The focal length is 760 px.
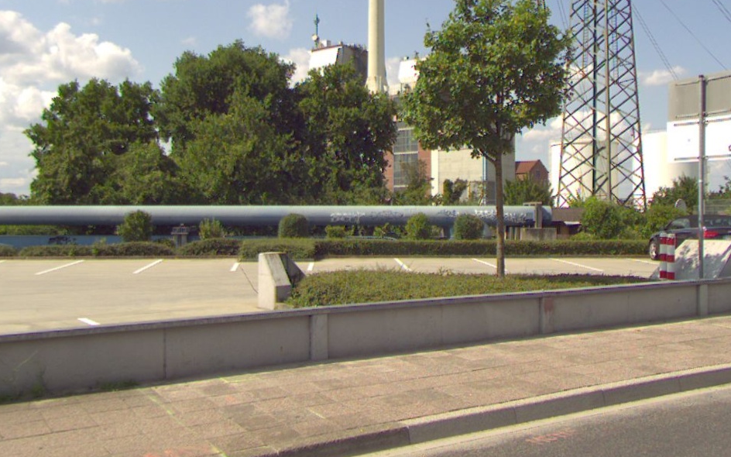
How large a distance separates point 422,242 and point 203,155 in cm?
1878

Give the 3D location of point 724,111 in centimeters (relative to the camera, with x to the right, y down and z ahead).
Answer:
(503, -159, 1087)

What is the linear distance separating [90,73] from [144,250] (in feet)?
185

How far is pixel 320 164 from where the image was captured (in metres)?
65.7

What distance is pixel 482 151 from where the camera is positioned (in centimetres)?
1078

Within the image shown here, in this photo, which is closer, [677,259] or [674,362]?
[674,362]

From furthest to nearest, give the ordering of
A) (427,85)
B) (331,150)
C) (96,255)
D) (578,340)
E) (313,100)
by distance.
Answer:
(331,150) → (313,100) → (96,255) → (427,85) → (578,340)

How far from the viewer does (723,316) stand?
1003 centimetres

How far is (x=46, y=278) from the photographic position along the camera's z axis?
16976 mm

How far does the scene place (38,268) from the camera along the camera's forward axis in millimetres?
19145

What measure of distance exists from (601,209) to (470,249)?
499cm

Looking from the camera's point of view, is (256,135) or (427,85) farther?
(256,135)

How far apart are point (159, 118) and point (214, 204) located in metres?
34.0

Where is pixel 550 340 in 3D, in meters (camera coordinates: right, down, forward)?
(1.93, 1.12, 8.14)

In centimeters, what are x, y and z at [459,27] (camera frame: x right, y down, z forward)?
(128, -264, 1037)

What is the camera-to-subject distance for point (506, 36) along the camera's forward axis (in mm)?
10290

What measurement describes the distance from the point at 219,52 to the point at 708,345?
200ft

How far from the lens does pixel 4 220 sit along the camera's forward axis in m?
40.7

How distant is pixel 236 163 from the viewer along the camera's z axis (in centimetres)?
4123

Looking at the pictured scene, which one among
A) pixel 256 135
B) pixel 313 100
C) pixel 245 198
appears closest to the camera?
pixel 245 198

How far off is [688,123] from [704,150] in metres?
0.48

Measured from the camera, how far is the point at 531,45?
411 inches

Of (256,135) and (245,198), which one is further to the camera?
(256,135)
